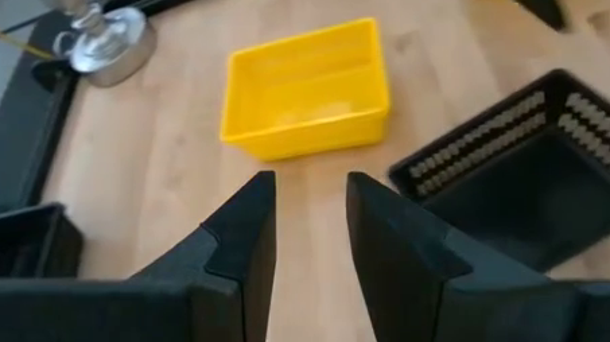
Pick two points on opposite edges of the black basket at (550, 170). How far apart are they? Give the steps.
Actual size ≈ 11.3 cm
Edge pixels: (501, 101), (587, 245)
Size in pixels = √((587 − 501)² + (245 − 101)²) = 168 px
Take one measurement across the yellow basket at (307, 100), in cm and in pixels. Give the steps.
Actual size ≈ 11.7 cm
Edge pixels: (291, 38), (311, 152)
Size in pixels = √((311 − 291)² + (152 − 38)²) = 116 px
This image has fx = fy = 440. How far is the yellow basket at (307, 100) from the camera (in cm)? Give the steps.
Distance = focal length × actual size / size in pixels = 440 × 11.7 / 116 = 44.4 cm
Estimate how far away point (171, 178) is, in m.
0.481
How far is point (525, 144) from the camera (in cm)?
35.3
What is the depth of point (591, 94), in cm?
30.3
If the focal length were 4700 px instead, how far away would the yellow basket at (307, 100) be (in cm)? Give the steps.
Distance = focal length × actual size / size in pixels = 4700 × 11.7 / 116 = 474.1 cm
